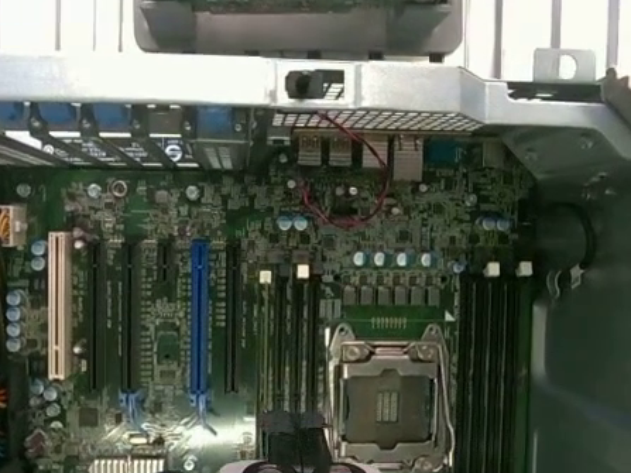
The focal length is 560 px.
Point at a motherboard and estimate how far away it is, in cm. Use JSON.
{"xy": [194, 311], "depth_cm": 33.3}
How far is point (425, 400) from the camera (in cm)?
34.7
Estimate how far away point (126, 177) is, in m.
0.336
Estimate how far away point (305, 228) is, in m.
0.334
